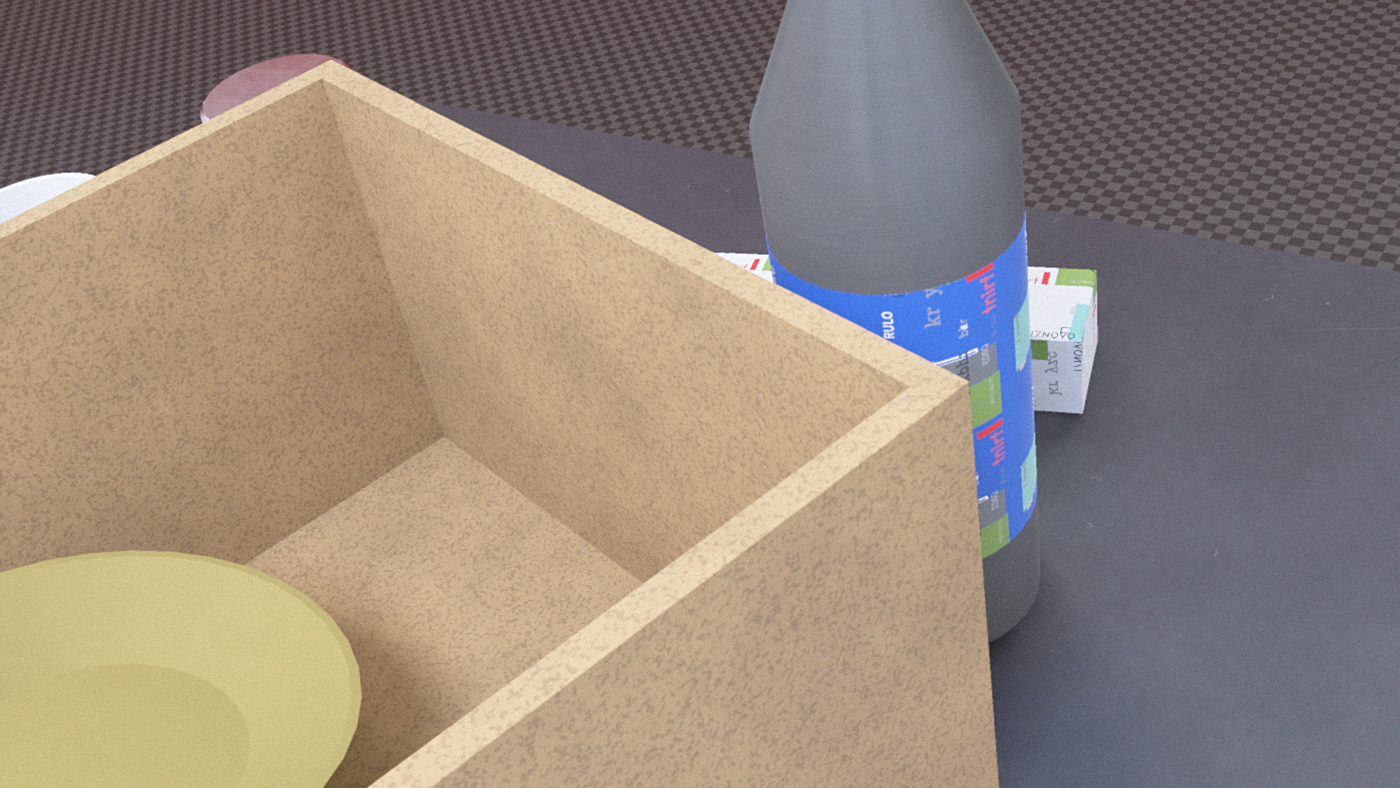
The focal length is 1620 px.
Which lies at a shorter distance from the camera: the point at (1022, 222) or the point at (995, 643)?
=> the point at (1022, 222)
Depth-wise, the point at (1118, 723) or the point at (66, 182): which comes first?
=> the point at (1118, 723)
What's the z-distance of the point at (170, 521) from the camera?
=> 599 millimetres
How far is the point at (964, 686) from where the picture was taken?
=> 441 millimetres
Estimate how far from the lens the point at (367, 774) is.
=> 537 millimetres
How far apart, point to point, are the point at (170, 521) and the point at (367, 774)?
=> 132 millimetres
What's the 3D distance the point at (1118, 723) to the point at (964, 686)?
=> 93 millimetres
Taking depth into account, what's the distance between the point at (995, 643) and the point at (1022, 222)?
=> 154 millimetres
